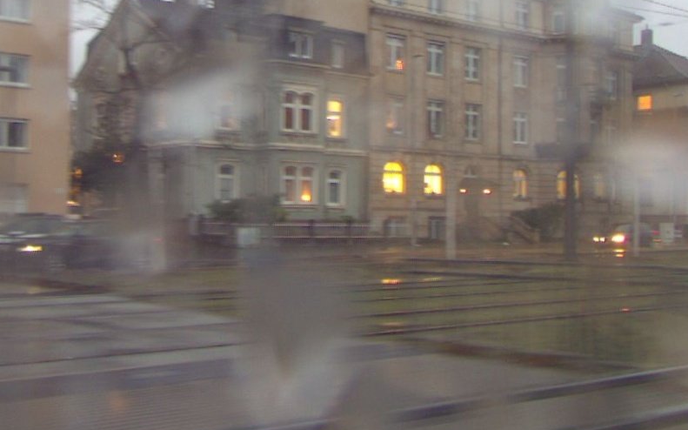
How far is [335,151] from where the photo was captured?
5081 cm

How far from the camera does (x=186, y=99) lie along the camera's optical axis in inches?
1713

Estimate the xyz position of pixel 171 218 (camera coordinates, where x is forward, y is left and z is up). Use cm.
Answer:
(4433, 897, -23)

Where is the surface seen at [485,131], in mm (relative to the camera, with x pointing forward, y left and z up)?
(60083, -9128, 5311)

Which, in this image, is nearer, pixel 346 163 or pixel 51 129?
pixel 51 129

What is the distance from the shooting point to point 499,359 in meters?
8.78

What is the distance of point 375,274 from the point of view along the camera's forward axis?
756 inches

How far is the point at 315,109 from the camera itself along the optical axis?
48.0m

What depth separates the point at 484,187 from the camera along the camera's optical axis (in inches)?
2360

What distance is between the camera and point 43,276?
16486 millimetres

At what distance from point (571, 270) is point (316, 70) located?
45831 millimetres

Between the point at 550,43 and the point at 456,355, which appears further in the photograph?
the point at 550,43

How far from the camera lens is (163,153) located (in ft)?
147

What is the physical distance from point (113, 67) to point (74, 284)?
36.1 metres

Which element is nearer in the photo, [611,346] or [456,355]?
[456,355]

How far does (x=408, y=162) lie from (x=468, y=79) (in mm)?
7985

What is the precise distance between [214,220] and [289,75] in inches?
340

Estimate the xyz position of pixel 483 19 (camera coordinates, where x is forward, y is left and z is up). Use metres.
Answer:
(58.77, -8.83, 12.30)

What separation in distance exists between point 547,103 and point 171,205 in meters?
30.6

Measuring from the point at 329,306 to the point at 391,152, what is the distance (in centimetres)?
4095

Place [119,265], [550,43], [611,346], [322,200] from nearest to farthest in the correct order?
1. [611,346]
2. [119,265]
3. [322,200]
4. [550,43]

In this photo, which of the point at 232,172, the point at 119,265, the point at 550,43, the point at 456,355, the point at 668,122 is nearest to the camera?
the point at 456,355

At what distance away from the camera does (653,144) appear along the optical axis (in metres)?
78.4
